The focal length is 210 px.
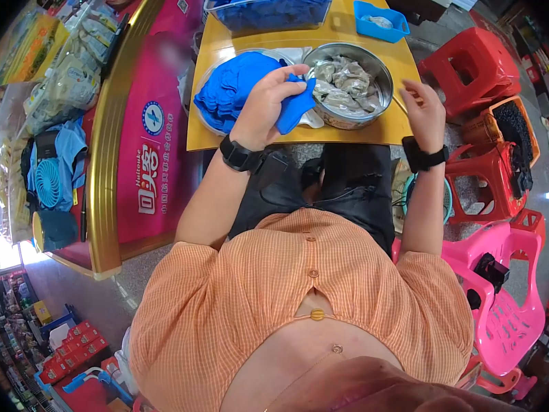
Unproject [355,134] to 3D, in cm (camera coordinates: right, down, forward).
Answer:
(17.5, -15.6, 41.5)

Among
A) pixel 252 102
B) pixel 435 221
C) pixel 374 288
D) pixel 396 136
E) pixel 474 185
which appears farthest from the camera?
pixel 474 185

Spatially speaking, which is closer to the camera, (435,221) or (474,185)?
(435,221)

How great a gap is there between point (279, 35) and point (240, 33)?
0.10 meters

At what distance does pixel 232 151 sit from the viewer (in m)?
0.27

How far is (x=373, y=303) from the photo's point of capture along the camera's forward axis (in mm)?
204

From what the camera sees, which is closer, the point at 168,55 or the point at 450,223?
the point at 168,55

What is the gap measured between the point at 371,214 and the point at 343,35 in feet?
1.54

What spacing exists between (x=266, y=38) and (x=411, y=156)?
0.45 metres

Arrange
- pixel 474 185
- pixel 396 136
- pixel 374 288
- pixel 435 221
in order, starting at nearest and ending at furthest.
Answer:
pixel 374 288, pixel 435 221, pixel 396 136, pixel 474 185

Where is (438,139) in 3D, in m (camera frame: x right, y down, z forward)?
(0.270, -0.112, 0.256)

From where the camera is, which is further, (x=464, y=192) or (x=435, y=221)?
(x=464, y=192)

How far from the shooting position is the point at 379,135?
41.0cm

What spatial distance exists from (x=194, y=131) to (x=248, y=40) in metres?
0.28

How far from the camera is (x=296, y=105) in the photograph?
0.25 m

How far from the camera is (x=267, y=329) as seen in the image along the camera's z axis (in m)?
0.18

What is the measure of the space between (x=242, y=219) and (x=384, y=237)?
325 millimetres

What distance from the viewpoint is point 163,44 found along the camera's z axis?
1.268ft

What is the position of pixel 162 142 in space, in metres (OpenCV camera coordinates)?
(-0.292, -0.168, 0.477)

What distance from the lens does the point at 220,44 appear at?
0.43m

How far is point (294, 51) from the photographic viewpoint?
41.1 centimetres

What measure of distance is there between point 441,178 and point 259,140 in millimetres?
320

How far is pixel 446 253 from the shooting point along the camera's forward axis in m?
0.61
